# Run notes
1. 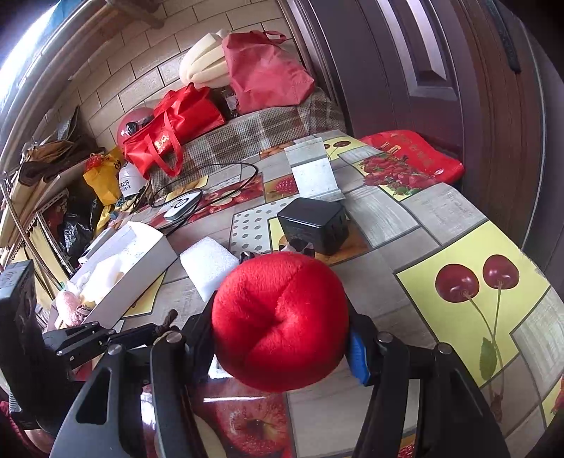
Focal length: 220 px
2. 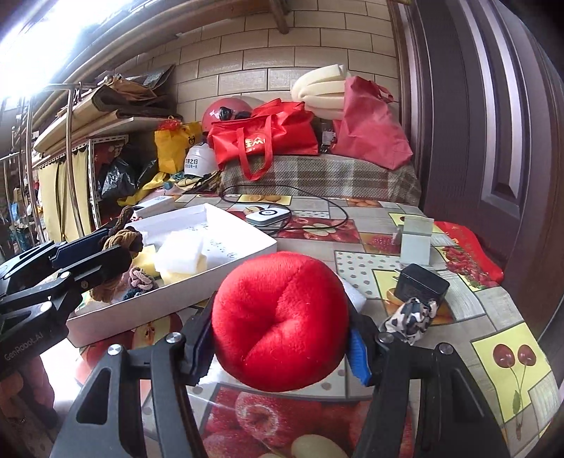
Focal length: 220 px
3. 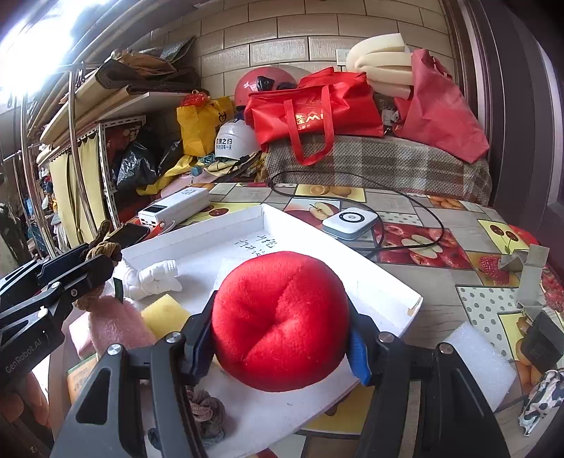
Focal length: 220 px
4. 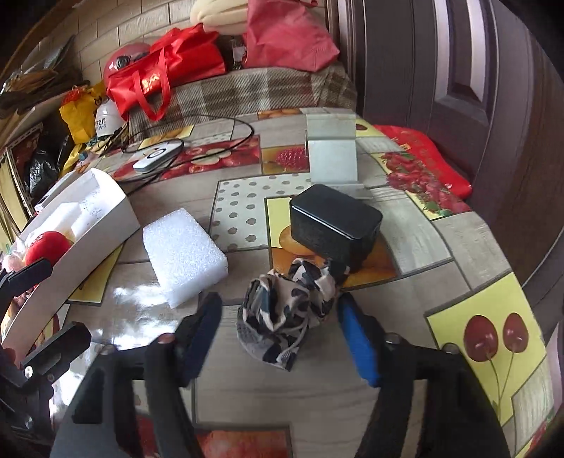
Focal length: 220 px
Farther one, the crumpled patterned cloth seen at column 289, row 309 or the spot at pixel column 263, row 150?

The spot at pixel column 263, row 150.

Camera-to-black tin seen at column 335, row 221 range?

5.6 inches.

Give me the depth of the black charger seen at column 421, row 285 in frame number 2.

8.2 inches.

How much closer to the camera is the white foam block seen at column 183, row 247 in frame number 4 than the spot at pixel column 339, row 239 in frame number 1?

2.1 inches.

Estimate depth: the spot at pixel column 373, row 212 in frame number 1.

9.0 inches.

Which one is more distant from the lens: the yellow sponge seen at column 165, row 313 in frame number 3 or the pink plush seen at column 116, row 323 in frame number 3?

The yellow sponge.

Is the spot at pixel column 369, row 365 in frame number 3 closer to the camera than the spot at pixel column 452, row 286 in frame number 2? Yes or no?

Yes.

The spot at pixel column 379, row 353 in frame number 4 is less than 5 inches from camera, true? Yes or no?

Yes.

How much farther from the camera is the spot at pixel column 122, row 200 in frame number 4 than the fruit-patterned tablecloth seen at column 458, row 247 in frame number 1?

1.2 inches.

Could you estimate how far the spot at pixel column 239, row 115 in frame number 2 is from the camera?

31.2 inches.

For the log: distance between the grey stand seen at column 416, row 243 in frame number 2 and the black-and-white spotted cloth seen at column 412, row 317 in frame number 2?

7.8 inches.

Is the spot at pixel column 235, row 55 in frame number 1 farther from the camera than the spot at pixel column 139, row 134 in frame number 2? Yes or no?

No.

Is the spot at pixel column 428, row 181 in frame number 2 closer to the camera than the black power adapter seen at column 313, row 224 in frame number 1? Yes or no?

No.

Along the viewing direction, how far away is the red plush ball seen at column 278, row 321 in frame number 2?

3.3 inches.

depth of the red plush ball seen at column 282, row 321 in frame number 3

3.4 inches.

